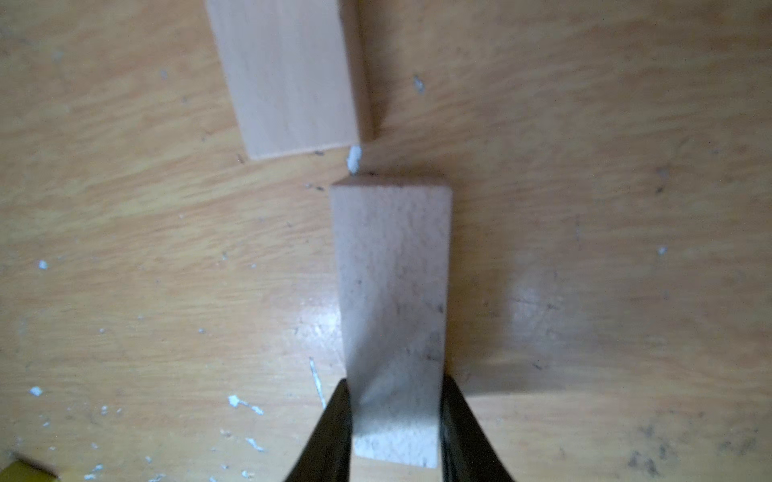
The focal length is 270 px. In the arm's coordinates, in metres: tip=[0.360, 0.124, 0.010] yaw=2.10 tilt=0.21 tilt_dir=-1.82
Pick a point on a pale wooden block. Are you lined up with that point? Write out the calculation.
Pale wooden block: at (400, 292)
Going straight down, the gripper lands at: (389, 393)
Error right in the picture ≈ 0.005 m
Error up in the picture ≈ 0.044 m
Picture right, in the arm's axes = (cos(yaw), sin(yaw)) = (cos(2.10), sin(2.10)) = (-0.505, 0.863)
Picture up, in the arm's axes = (-sin(yaw), cos(yaw)) = (-0.863, -0.505)
Move = error right · picture right + error up · picture up = 0.005 · (-0.505, 0.863) + 0.044 · (-0.863, -0.505) = (-0.040, -0.018) m
Goal = tip + move = (0.360, 0.124) + (-0.040, -0.018) = (0.320, 0.106) m
Length of the move = √((-0.040)² + (-0.018)²) = 0.044 m
Lined up (within 0.02 m)? 0.044 ≥ 0.02, so no
